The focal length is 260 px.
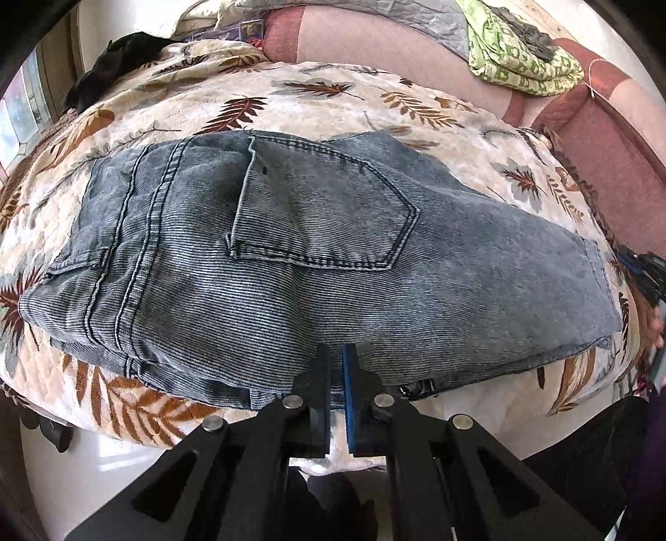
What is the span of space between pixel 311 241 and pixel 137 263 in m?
0.097

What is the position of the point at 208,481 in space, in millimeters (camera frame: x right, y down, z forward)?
(-30, 47, 43)

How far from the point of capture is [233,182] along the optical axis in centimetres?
12.7

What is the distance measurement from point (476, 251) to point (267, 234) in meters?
0.161

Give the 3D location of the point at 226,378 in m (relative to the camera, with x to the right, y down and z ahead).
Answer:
(-0.047, 0.041, 0.103)

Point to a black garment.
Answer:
(116, 62)

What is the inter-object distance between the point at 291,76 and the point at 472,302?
47.8 cm

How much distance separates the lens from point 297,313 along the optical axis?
124 millimetres

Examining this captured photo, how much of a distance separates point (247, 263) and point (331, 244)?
0.170 feet

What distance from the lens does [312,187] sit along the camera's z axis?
0.159 m

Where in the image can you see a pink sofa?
(603,166)

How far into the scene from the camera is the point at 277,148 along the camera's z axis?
0.528 ft

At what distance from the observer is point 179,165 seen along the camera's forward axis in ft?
0.401

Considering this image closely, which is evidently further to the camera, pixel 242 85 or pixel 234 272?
pixel 242 85

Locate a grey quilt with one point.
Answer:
[431,18]

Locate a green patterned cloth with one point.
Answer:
(520, 58)

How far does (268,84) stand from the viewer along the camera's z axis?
1.042ft

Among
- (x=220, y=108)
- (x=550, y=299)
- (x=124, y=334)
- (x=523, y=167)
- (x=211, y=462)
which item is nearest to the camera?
(x=211, y=462)

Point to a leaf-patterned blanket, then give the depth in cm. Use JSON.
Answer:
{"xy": [416, 108], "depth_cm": 35.5}

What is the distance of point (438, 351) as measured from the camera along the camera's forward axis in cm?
13.9

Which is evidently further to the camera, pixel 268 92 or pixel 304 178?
pixel 268 92

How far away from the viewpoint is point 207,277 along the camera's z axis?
0.111 metres
